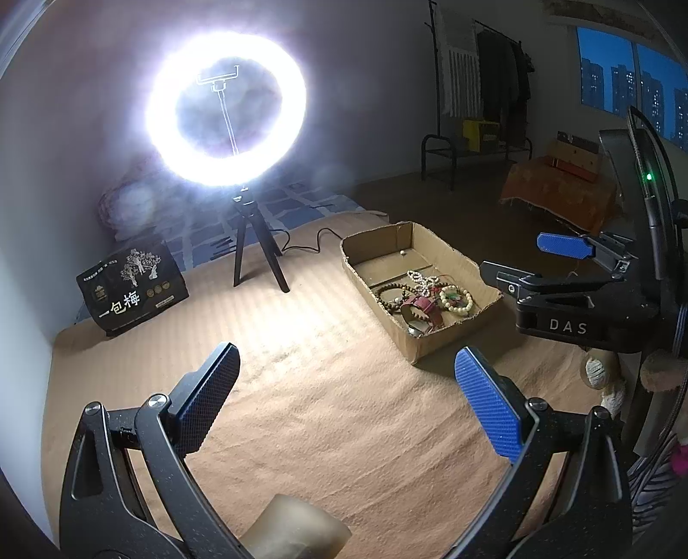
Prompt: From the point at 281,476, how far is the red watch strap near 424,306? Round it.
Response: Best guess: 27 cm.

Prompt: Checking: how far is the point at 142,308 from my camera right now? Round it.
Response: Depth: 43 cm.

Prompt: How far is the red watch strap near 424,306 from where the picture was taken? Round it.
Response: 33 cm.

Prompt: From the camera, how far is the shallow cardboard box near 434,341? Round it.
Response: 31 cm.

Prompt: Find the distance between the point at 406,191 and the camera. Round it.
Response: I'd say 177 cm.

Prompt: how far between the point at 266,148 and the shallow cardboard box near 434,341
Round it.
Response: Best guess: 39 cm.

